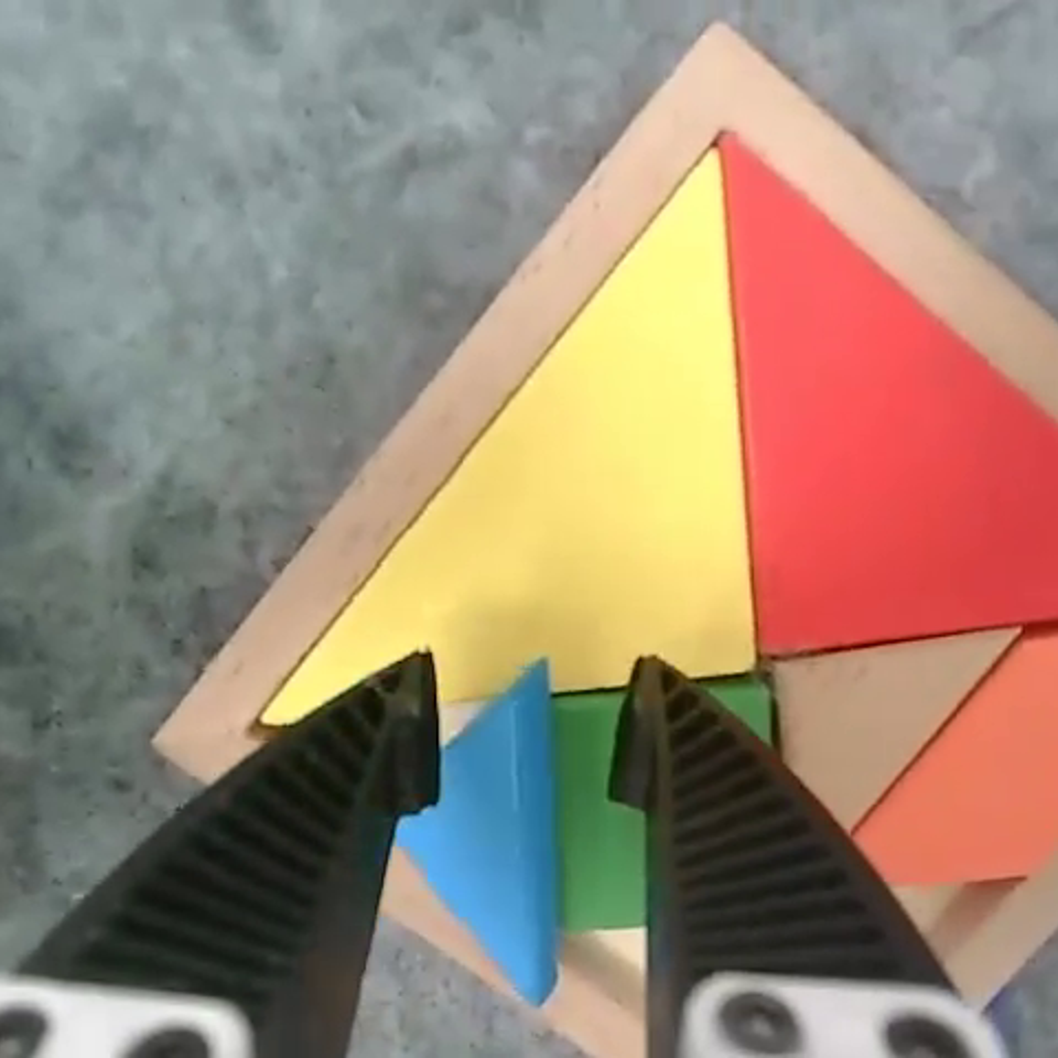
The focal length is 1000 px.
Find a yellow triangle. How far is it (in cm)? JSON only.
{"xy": [565, 508], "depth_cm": 13.5}
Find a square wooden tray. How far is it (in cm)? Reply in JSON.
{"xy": [455, 430], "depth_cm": 13.3}
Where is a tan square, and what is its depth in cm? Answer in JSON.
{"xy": [884, 717], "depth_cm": 14.1}
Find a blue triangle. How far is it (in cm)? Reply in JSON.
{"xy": [494, 838], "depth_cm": 12.9}
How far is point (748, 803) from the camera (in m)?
0.097
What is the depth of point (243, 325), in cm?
13.8
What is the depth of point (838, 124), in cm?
13.4
